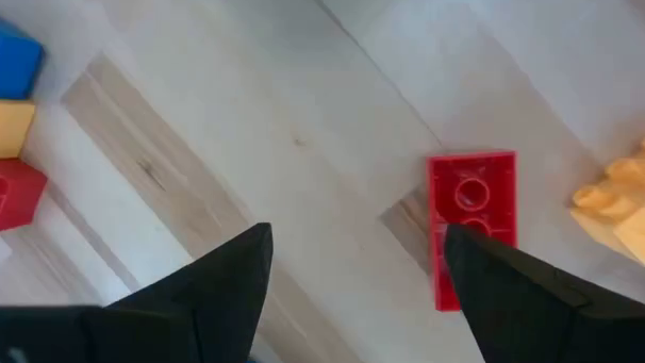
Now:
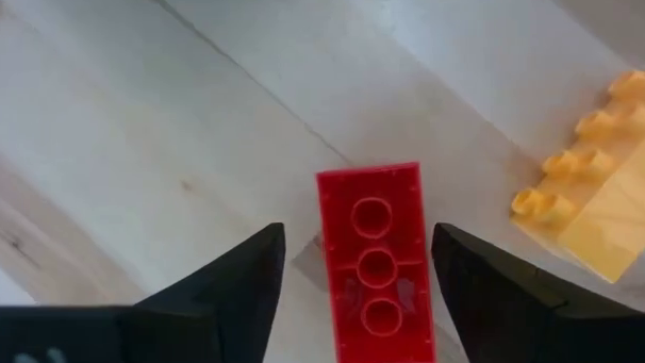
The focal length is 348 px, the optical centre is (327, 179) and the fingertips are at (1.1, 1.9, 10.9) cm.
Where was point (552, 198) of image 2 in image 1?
[615, 197]
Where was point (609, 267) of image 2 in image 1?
out of view
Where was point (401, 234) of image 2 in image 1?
[495, 208]
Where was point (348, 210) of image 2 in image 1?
[453, 187]
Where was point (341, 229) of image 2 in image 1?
[445, 202]
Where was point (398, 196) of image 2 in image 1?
[495, 178]
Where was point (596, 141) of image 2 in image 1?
out of view
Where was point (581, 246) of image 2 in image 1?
[633, 239]
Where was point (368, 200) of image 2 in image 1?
[470, 180]
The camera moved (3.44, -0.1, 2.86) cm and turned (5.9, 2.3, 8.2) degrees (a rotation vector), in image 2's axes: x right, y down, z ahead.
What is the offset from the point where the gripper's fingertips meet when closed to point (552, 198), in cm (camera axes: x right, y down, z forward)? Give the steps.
Match in image 1: (615, 197)
Lens distortion: small
With the camera's turn undone = (615, 197) rotated by (-5.9, -2.3, -8.2) degrees = (596, 193)
Disparity in x = 596 - 552 = 44 px
Pixels from centre = 596 - 327 = 269 px
Depth = (focal length · move right - pixels from centre · move ahead) / disparity = (348 · 3.44 - 269 · 2.86) / 44 = (1197.12 - 769.34) / 44 = 427.78 / 44 = 9.7 cm
Right of the camera = (x - centre x) · depth / focal length = (552 - 327) · 9.7 / 348 = 6.3 cm
Down from the camera = (y - centre y) · depth / focal length = (198 - 179) · 9.7 / 348 = 0.5 cm
From the fingertips = (right, down, depth) - fingertips = (6.3, 0.5, 9.7) - (1.1, 1.9, 10.9) = (5.2, -1.4, -1.2) cm
Between the fingers? no
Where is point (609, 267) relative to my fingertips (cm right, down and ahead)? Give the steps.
Match in image 1: out of view, so can't triangulate
Depth by eye ≈ 9.8 cm
Right of the camera = (x - centre x) · depth / focal length = (609 - 327) · 9.8 / 348 = 7.9 cm
Down from the camera = (y - centre y) · depth / focal length = (267 - 179) · 9.8 / 348 = 2.5 cm
From the fingertips = (right, down, depth) - fingertips = (7.9, 2.5, 9.8) - (1.1, 1.9, 10.9) = (6.8, 0.6, -1.1) cm
Between the fingers? no
